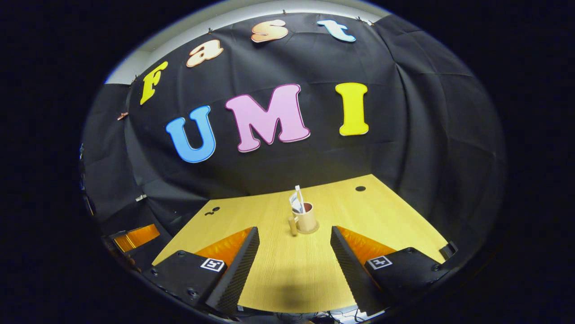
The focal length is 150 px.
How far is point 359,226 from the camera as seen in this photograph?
1.395ft

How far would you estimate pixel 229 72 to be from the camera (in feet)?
1.654

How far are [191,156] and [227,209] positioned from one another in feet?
1.302

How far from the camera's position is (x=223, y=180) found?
2.591 ft

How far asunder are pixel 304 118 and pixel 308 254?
620 millimetres

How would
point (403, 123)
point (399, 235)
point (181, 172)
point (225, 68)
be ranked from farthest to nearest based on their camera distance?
point (181, 172) > point (403, 123) > point (225, 68) > point (399, 235)

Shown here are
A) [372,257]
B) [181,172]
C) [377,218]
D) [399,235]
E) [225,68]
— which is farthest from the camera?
[181,172]

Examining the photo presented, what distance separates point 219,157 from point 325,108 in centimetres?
59.8

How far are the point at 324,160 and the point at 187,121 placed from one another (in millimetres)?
767

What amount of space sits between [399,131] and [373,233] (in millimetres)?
674

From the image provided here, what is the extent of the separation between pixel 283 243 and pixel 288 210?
21.9cm

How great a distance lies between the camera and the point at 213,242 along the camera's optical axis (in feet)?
1.508

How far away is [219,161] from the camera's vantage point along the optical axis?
0.712m

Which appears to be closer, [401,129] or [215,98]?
[215,98]

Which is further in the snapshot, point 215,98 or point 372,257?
point 215,98

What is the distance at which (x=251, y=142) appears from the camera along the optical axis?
668 millimetres

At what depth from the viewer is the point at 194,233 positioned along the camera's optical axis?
52.1cm

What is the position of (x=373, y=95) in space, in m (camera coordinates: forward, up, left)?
(0.568, 0.420, -0.444)

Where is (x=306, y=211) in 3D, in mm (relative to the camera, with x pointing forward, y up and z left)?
(509, -189, -66)

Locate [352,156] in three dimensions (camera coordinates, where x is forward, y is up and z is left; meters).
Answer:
(0.727, 0.057, -0.347)

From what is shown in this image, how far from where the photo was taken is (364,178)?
0.751 m

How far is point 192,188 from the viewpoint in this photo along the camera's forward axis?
80.1cm

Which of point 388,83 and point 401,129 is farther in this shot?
point 401,129
